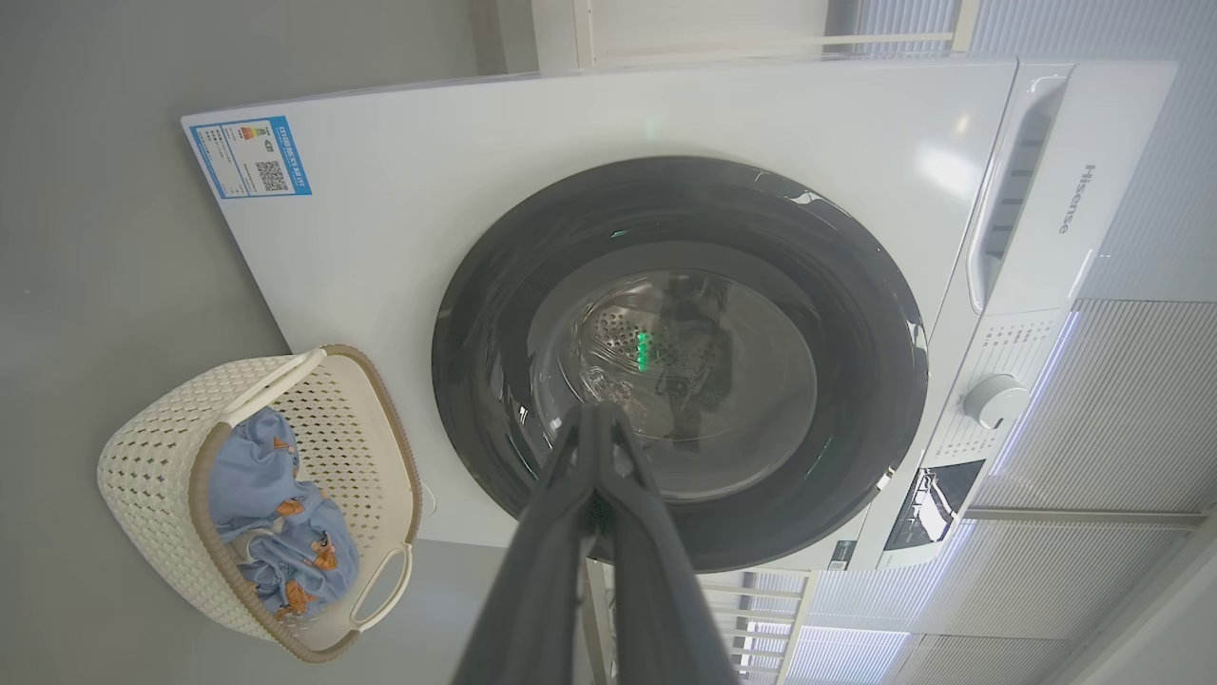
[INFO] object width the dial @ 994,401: 2.0 in
